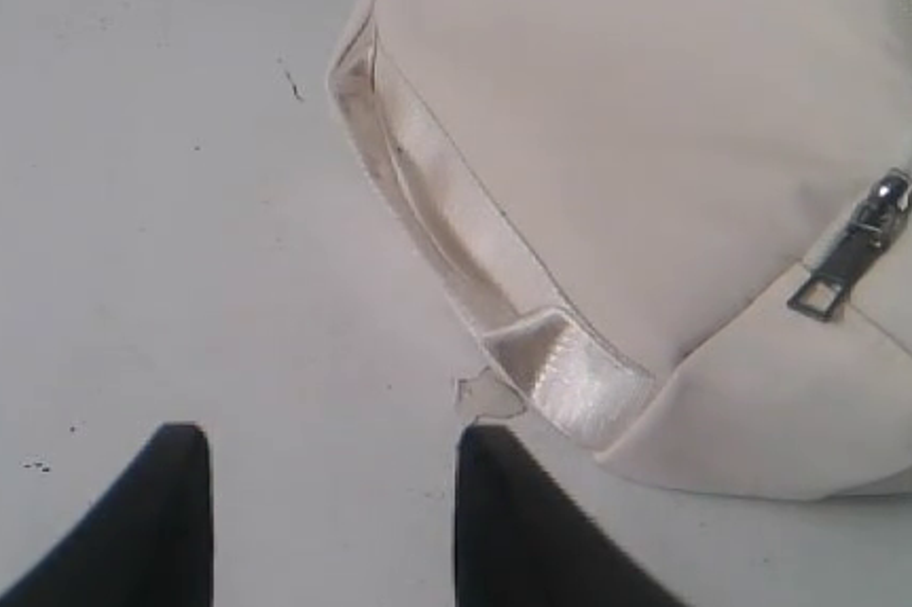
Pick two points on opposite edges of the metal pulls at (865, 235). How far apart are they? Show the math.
Real span ≈ 3.9 cm
Opposite edges: (805, 314), (911, 177)
Span in the image = sqrt((911 - 805)^2 + (314 - 177)^2) = 173 px
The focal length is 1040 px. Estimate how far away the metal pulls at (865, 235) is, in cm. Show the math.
Depth = focal length * real span / span in the image = 1040 * 3.9 / 173 = 23.4 cm
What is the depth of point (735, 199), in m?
0.269
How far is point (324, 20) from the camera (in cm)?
53.4
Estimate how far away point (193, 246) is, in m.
0.396
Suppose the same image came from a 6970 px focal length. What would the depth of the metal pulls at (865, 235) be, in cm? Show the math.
Depth = focal length * real span / span in the image = 6970 * 3.9 / 173 = 157.1 cm
